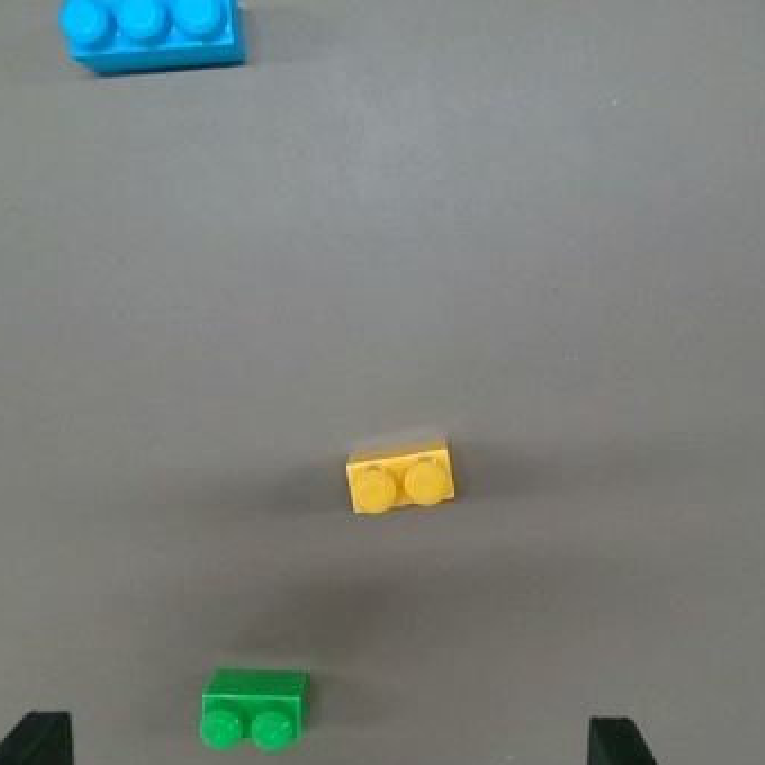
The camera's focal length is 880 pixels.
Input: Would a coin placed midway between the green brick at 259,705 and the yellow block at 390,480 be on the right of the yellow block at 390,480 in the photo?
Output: no
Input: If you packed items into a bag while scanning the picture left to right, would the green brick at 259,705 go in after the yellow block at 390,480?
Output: no
